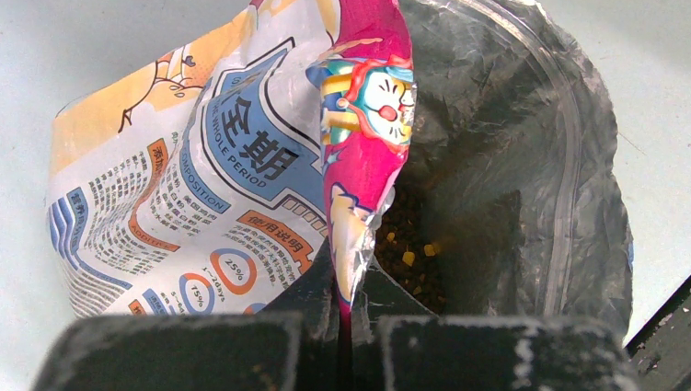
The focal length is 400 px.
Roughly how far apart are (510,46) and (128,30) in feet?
1.171

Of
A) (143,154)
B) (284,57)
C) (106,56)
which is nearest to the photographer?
(284,57)

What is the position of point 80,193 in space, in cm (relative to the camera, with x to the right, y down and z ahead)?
(-13.9, -0.1, 20.9)

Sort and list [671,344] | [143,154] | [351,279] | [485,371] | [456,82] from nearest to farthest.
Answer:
[485,371]
[351,279]
[143,154]
[456,82]
[671,344]

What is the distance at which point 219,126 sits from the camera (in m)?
0.149

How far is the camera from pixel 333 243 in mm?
94

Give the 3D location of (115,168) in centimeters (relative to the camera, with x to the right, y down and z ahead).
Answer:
(-11.5, -1.3, 20.0)

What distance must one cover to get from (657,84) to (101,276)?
435 millimetres

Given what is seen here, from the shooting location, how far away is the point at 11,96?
1.314ft

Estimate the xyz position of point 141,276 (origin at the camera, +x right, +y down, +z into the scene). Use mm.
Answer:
(-103, 41, 201)

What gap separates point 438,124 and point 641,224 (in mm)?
221

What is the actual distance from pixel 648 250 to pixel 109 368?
0.413 m

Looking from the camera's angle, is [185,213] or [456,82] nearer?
[185,213]

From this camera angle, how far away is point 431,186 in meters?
0.314

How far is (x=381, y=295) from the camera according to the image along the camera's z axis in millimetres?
87

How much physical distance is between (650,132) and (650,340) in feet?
0.592

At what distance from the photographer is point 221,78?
16.4 cm

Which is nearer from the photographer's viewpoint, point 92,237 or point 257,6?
point 257,6

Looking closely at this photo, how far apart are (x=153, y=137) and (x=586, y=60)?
0.211 m

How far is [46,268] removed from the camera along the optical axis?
40.1cm

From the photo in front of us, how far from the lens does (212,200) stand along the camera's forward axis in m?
0.163

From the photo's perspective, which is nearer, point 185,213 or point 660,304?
point 185,213

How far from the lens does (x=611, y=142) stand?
0.542ft
